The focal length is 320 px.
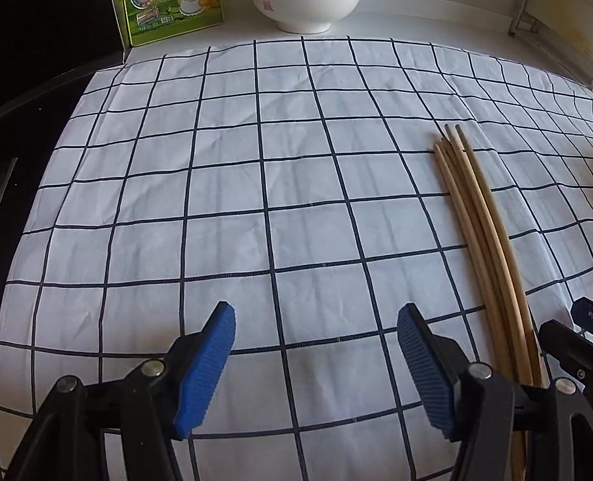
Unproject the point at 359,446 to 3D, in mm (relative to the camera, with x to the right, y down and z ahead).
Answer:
(26, 90, 113)

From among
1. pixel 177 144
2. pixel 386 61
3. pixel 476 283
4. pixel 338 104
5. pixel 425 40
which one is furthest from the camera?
pixel 425 40

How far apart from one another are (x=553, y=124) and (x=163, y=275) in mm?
399

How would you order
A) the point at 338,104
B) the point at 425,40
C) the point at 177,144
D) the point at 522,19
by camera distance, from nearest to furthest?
1. the point at 177,144
2. the point at 338,104
3. the point at 425,40
4. the point at 522,19

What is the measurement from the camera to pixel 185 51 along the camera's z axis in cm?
26.2

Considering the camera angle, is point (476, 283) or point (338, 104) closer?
point (476, 283)

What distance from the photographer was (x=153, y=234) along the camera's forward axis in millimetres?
165

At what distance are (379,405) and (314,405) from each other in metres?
0.03

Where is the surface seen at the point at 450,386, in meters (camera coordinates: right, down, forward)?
(0.039, 0.039, 0.068)

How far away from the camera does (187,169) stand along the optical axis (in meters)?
0.19

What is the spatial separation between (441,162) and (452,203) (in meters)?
0.03

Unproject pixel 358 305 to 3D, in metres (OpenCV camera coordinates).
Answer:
(0.030, 0.032, 0.148)

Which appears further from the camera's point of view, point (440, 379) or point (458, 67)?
point (458, 67)

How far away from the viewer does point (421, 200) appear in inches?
7.15

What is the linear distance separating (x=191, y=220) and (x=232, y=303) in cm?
5.5

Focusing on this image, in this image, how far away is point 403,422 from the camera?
0.387 feet

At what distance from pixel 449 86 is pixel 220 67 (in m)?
0.22

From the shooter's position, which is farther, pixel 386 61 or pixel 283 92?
pixel 386 61

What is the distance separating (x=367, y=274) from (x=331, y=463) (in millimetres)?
94

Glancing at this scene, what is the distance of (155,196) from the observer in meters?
0.18

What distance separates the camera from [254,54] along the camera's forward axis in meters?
0.26

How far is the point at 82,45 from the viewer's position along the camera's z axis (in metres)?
0.25

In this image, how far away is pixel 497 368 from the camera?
0.13 meters
